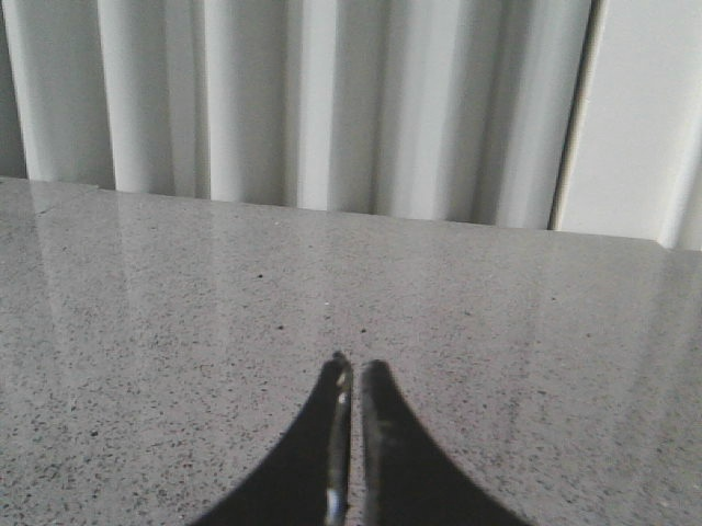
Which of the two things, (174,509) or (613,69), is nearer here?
(174,509)

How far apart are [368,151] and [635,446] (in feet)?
1.473

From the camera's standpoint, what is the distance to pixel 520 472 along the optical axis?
0.269 m

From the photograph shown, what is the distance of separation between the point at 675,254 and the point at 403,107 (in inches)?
13.47

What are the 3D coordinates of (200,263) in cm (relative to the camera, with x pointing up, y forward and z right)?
(-1.1, 48.7, -14.0)

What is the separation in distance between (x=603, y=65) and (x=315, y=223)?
350 mm

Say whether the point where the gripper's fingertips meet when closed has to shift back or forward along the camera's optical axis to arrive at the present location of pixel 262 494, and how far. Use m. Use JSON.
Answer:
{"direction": "back", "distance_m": 0.049}

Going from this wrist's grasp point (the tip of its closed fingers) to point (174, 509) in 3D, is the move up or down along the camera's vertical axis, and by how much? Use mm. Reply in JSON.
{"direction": "down", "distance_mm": 81}

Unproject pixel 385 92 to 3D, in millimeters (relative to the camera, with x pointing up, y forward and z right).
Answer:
(186, 629, 36)

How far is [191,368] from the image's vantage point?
13.14 inches

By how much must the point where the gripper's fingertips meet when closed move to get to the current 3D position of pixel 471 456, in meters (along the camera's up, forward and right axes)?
(-0.074, 0.161, 0.059)

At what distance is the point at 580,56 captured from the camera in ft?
1.905

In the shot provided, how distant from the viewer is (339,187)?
658 mm

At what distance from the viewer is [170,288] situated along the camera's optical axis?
0.436 m

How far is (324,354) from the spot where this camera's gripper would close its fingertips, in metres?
0.245

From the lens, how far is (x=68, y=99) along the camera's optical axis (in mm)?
677

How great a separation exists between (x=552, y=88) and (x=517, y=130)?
0.188ft

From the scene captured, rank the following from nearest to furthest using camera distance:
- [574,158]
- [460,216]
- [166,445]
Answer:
[166,445] → [574,158] → [460,216]

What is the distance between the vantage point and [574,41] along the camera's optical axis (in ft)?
1.861

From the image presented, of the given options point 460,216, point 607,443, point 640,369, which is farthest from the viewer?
point 460,216

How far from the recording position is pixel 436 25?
0.583 metres

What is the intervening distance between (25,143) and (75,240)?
26.3cm

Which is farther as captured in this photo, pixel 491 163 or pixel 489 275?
pixel 491 163

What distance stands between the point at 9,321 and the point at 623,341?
0.438m

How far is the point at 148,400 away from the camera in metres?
0.303

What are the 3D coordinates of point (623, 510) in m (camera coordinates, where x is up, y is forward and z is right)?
(-0.120, 0.251, 0.125)

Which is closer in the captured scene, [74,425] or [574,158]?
[74,425]
